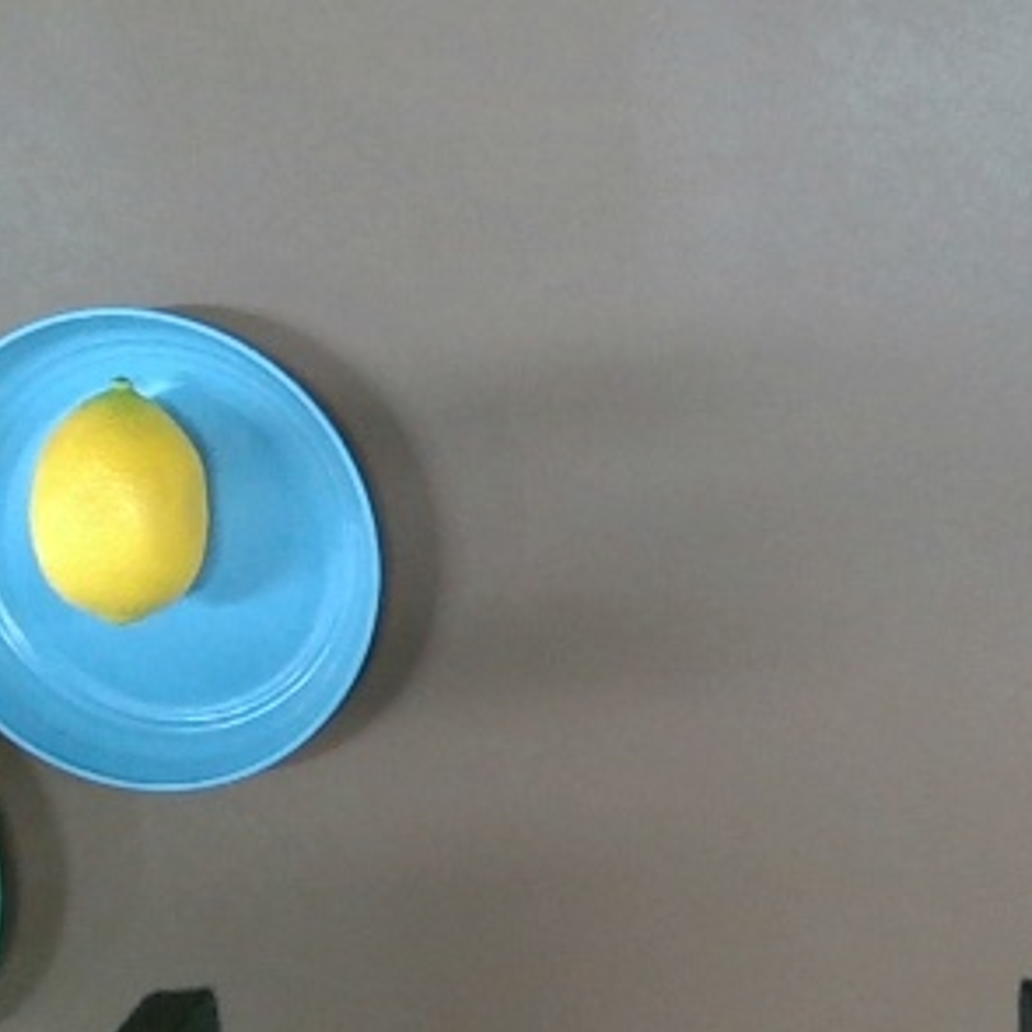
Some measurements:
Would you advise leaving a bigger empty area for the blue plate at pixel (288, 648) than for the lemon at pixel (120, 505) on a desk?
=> yes
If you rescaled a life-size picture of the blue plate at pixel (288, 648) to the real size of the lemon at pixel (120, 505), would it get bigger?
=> no
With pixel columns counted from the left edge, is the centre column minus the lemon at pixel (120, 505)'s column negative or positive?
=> positive
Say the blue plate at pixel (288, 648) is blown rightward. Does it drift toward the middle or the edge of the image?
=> the middle
